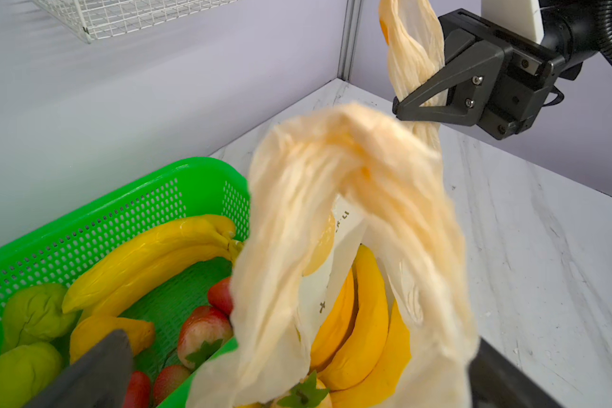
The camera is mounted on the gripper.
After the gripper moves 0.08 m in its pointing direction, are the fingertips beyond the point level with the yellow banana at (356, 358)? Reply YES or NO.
NO.
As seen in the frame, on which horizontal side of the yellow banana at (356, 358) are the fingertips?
Left.
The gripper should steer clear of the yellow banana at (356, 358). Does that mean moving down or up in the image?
Up.
